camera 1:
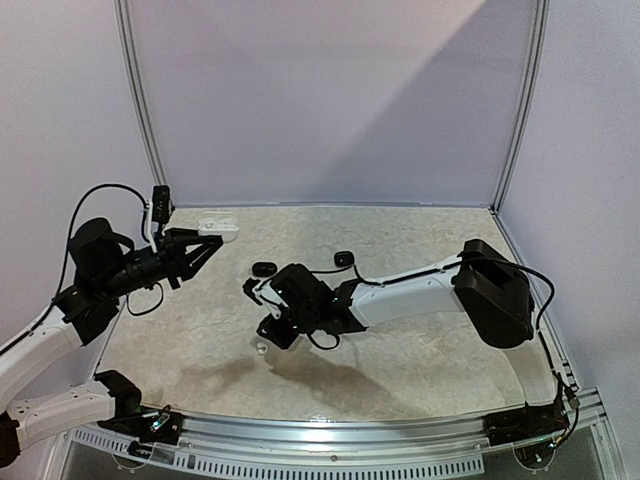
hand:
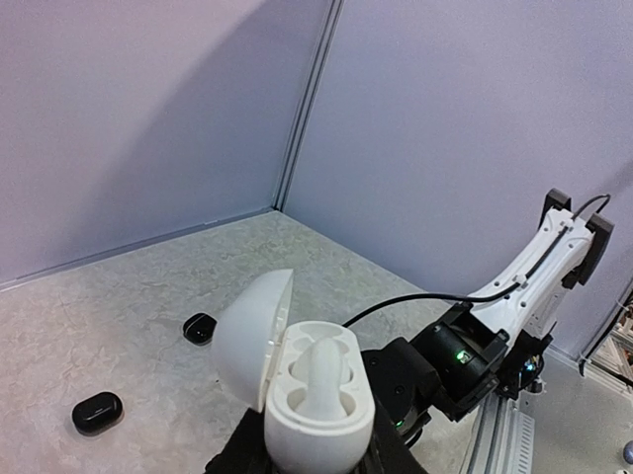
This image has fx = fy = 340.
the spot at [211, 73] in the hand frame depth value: 63.4 cm
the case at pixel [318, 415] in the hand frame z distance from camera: 5.9 cm
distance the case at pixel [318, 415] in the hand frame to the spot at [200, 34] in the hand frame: 69.8 cm
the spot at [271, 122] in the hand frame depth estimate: 88.3 cm
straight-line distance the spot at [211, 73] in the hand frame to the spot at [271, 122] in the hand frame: 27.0 cm
